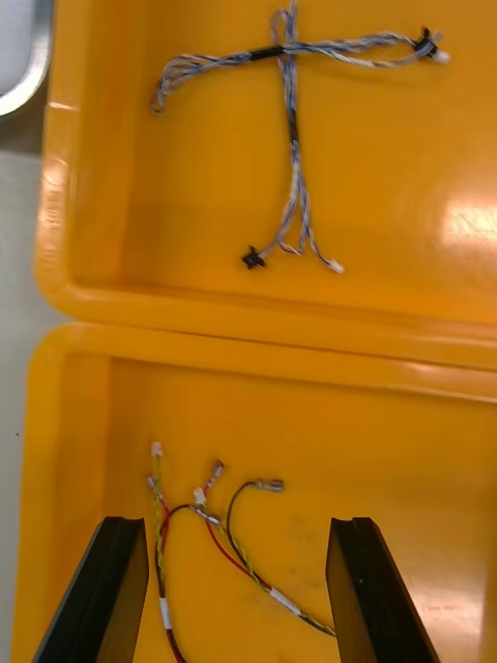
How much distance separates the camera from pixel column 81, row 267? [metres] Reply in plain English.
The distance between the lens and pixel column 81, row 267 is 0.197 metres.
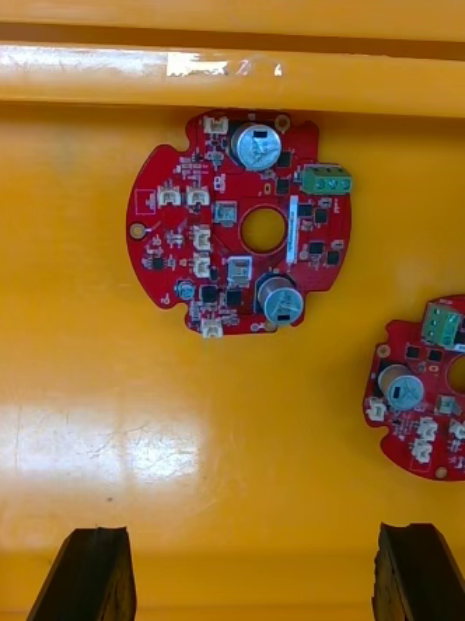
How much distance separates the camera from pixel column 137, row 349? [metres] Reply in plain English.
The distance between the lens and pixel column 137, row 349 is 0.251 metres.
